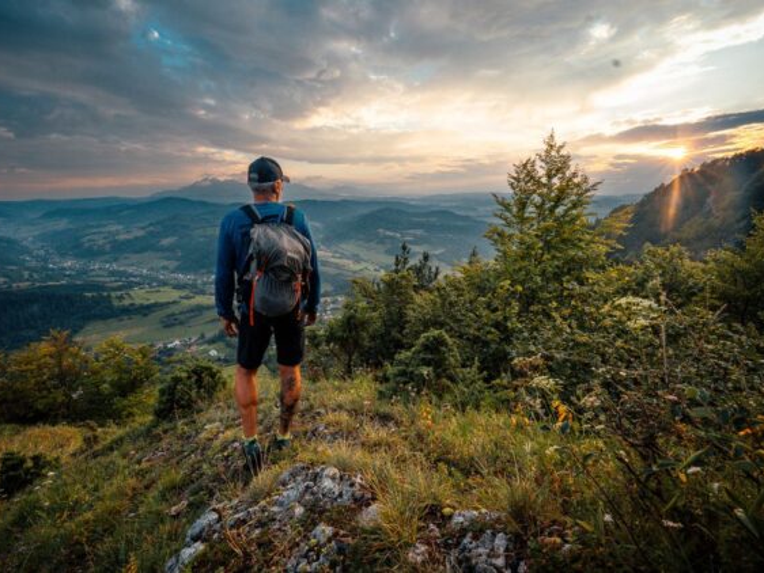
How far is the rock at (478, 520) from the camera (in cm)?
250.2
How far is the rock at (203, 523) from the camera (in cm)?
331.6
